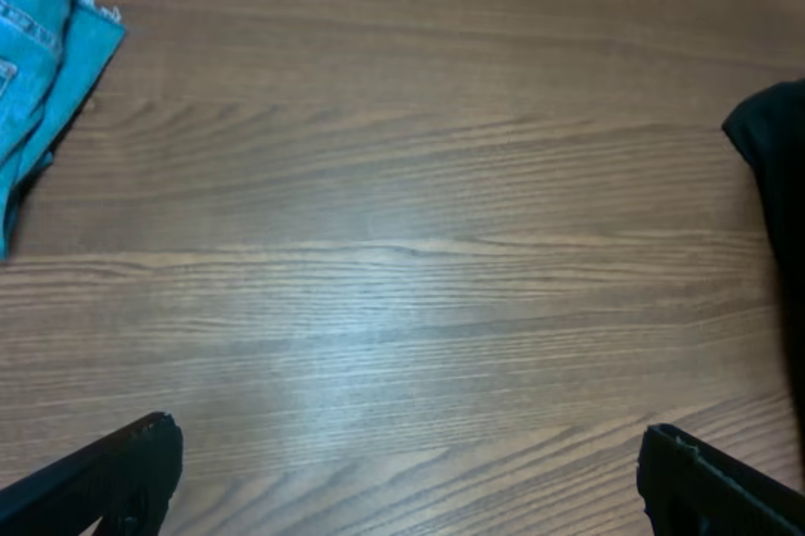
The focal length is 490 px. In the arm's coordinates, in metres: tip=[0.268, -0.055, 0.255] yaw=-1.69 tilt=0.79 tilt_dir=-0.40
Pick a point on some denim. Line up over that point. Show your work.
Denim: at (21, 49)
Going straight down, the gripper lands at: (309, 422)
Error right in the picture ≈ -0.207 m
Error up in the picture ≈ 0.233 m
Picture right, in the arm's axes = (cos(yaw), sin(yaw)) = (cos(-1.69), sin(-1.69)) = (-0.119, -0.993)
Picture up, in the arm's axes = (-sin(yaw), cos(yaw)) = (0.993, -0.119)
Move = error right × picture right + error up × picture up = -0.207 × (-0.119, -0.993) + 0.233 × (0.993, -0.119) = (0.256, 0.178) m
Goal = tip + move = (0.268, -0.055) + (0.256, 0.178) = (0.524, 0.123) m
Distance to move = √(0.256² + 0.178²) = 0.312 m
Lined up to begin with (within 0.02 m)? 0.312 ≥ 0.02, so no
